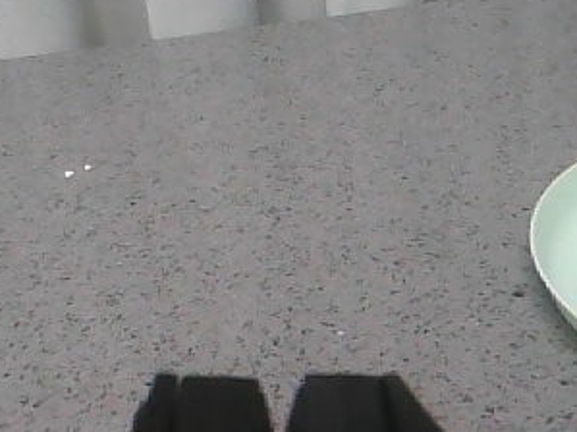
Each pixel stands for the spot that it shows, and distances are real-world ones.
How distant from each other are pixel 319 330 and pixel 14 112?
1.037 feet

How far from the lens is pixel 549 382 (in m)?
0.360

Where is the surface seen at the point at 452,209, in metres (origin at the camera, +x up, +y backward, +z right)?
(0.003, -0.466, 0.081)

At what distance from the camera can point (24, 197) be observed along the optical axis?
52.7 cm

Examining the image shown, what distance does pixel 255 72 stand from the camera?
24.77 inches

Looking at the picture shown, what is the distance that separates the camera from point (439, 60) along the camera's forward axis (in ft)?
1.995

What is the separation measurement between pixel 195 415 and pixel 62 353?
1.054 ft

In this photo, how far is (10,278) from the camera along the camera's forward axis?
0.463 meters

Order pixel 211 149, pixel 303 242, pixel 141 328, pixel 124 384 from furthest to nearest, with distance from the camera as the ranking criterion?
1. pixel 211 149
2. pixel 303 242
3. pixel 141 328
4. pixel 124 384

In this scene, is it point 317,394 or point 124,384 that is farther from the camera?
point 124,384

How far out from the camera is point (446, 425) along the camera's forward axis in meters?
0.349

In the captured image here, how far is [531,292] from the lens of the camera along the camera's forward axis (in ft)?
1.330

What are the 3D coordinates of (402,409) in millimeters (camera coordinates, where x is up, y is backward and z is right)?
(-22, -105, 13)

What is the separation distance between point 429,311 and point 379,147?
145 mm

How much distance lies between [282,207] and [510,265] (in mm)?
123

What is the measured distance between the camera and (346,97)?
0.581 meters

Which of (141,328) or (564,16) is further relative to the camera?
(564,16)

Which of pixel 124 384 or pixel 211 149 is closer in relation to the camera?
pixel 124 384

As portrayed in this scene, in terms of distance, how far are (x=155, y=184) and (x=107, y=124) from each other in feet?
0.291

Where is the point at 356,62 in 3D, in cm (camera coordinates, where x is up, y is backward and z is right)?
(10.1, -62.1, 4.4)

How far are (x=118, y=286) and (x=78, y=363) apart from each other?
5.3 centimetres

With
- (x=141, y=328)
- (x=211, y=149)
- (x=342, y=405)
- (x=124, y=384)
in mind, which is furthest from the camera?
(x=211, y=149)

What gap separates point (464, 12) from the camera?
0.667 meters
